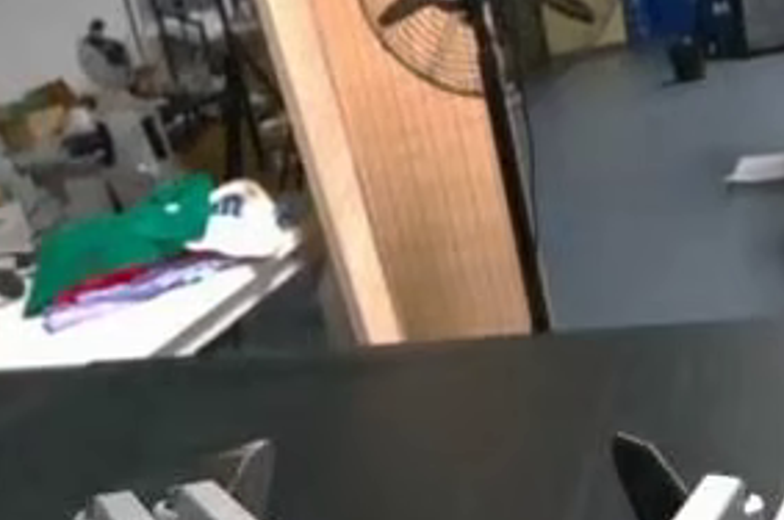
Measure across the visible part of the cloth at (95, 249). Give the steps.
True size ≈ 25.9 cm
Endpoints: (36, 275), (205, 204)
Size in the image = √((205 - 36)² + (275 - 204)²) = 183 px
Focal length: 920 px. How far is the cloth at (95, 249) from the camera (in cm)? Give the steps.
Distance = focal length · true size / size in the image = 920 · 25.9 / 183 = 130.2 cm
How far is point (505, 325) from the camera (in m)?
2.266
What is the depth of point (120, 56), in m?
3.092
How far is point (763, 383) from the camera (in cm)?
60.2
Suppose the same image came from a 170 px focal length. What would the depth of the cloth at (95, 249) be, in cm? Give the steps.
Distance = focal length · true size / size in the image = 170 · 25.9 / 183 = 24.1 cm
